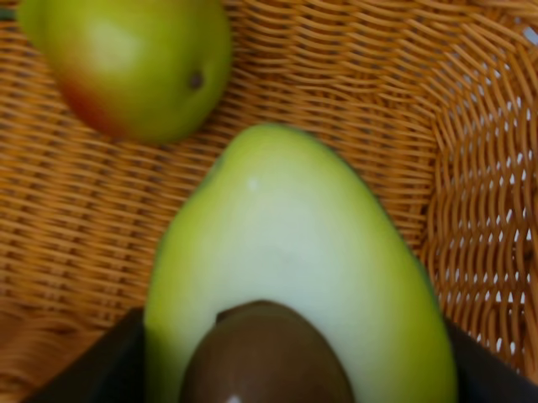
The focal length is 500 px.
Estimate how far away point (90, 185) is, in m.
0.22
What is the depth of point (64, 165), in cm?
22.3
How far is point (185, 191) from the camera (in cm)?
22.4
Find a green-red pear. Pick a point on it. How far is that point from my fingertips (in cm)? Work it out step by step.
Where the fingertips would meet: pixel (287, 335), depth ~ 12.0 cm
Green-red pear: pixel (135, 63), depth ~ 16.3 cm
Forward = object depth - fingertip depth = 16.3 - 12.0 = 4.3 cm
Right of the fingertips ~ -4.7 cm
Down from the fingertips ~ -7.6 cm
Straight-line distance = sqrt(forward**2 + right**2 + down**2) = sqrt(4.3**2 + (-4.7)**2 + (-7.6)**2) = 9.9 cm
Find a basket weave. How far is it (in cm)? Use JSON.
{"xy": [68, 227], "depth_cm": 21.7}
